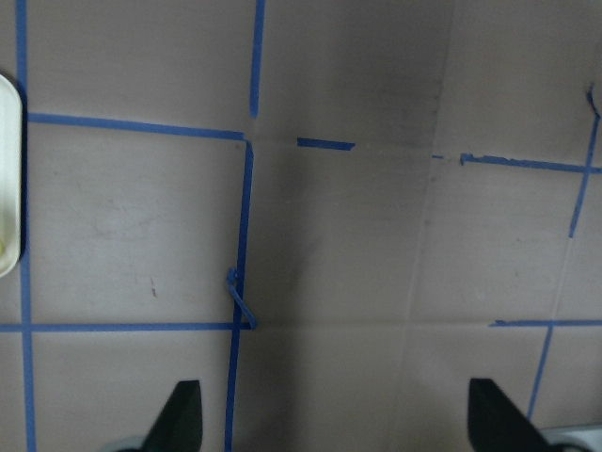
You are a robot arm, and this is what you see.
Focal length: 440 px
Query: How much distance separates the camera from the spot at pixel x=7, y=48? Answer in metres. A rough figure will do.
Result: 0.44 m or so.
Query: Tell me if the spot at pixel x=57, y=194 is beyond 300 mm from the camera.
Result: Yes
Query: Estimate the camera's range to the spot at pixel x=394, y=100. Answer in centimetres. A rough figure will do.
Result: Roughly 54 cm.
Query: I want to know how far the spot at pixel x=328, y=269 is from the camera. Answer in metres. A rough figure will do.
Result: 0.57 m or so.
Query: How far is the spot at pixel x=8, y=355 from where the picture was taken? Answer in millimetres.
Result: Around 501 mm.
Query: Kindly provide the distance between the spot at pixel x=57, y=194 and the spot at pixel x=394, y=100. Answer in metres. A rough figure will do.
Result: Just about 0.41 m.
